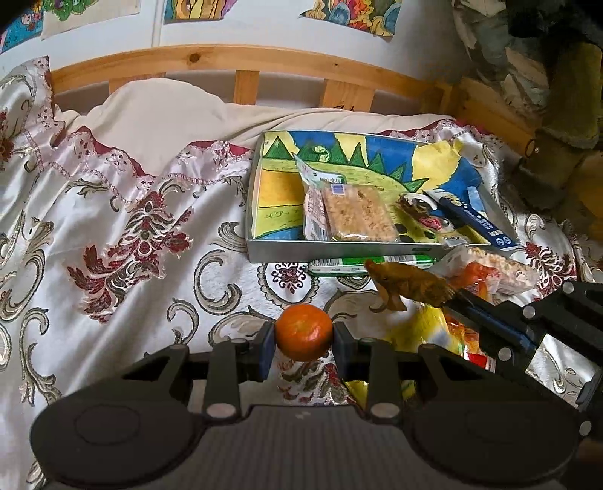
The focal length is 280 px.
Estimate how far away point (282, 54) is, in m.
0.43
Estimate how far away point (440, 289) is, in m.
0.15
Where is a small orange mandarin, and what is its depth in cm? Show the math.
Pixel: (303, 328)
Opposite edges: (303, 303), (303, 362)
Size in pixels = 362 - 303 = 59 px
True size: about 3.0 cm
Depth = focal length * true size / size in pixels = 280 * 3.0 / 59 = 14.2 cm
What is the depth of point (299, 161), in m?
0.35
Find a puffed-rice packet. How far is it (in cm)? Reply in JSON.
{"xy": [503, 268], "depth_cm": 26.0}
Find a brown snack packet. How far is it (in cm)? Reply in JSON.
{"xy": [411, 283], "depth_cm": 16.6}
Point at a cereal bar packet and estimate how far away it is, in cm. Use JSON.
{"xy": [356, 215], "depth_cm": 31.6}
